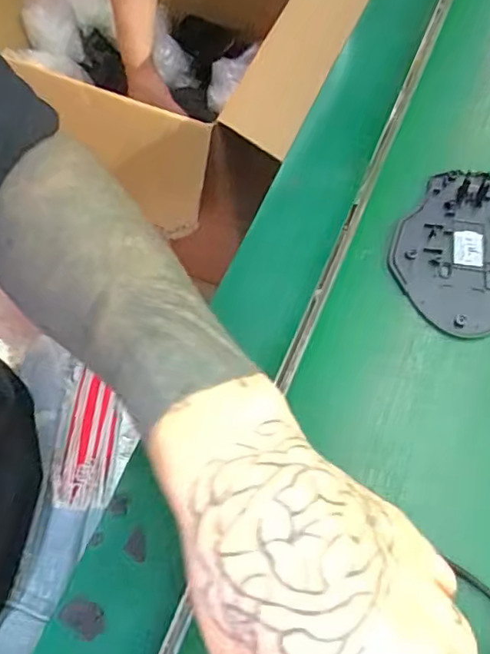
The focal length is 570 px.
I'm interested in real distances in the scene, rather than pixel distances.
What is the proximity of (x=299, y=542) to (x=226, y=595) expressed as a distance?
0.028 metres

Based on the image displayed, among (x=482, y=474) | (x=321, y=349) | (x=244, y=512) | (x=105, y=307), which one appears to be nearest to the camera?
(x=244, y=512)

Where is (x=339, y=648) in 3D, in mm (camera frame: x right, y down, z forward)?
(29, 99, 175)

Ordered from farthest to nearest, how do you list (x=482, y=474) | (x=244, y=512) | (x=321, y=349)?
(x=321, y=349) → (x=482, y=474) → (x=244, y=512)

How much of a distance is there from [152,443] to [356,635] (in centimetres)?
9.1

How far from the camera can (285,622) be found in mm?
178

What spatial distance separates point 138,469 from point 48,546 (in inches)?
7.18

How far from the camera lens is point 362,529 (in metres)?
0.197

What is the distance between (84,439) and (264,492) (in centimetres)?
28.0

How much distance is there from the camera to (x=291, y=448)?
0.673 feet

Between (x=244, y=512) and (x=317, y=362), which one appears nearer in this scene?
(x=244, y=512)

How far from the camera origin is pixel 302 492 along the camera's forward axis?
19.5cm

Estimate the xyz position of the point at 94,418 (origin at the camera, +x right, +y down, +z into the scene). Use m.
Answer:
(-0.114, 0.070, 0.448)

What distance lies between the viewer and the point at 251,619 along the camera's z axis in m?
0.181

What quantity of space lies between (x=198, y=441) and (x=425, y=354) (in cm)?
15.4

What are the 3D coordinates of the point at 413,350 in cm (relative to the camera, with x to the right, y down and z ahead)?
(9.1, 1.3, 30.0)

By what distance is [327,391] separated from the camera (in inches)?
11.75

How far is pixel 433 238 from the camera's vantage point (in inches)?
12.81

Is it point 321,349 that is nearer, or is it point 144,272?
point 144,272

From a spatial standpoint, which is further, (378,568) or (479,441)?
(479,441)

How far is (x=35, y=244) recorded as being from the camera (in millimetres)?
262

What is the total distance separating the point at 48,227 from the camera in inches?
10.23

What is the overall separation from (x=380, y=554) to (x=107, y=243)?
6.71 inches
